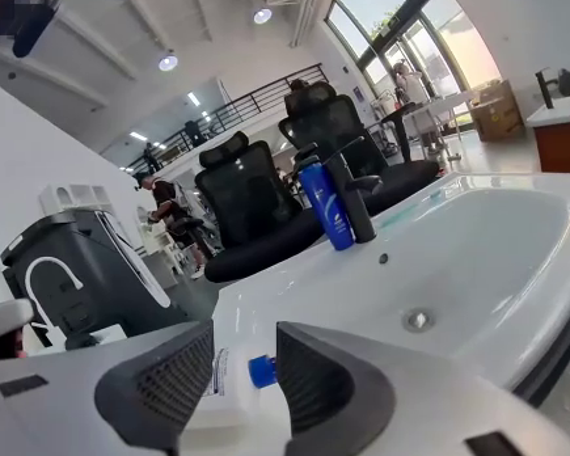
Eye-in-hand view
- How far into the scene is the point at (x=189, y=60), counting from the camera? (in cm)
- 432.5 cm
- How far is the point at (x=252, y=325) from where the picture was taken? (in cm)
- 32.1 cm
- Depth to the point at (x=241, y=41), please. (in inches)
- 178.9 in
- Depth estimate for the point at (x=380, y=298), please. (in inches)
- 11.7 in
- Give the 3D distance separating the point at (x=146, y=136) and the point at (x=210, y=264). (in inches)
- 262.2 in
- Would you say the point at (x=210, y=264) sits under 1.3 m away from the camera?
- Yes
